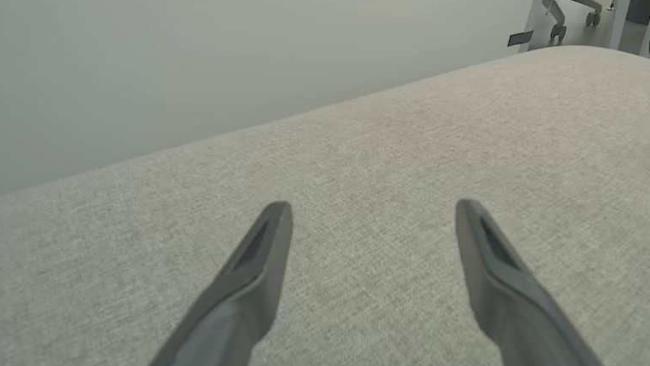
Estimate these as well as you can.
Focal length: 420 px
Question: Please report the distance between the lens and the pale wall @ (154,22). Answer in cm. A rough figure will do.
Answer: 40 centimeters

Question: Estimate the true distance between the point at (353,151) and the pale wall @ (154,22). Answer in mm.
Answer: 273 millimeters

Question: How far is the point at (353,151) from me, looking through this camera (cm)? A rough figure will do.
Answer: 24 centimeters

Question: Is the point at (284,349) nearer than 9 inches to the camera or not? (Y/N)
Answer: Y

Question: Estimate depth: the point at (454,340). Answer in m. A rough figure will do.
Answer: 0.13 meters

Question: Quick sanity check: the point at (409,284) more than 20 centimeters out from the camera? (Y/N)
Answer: N

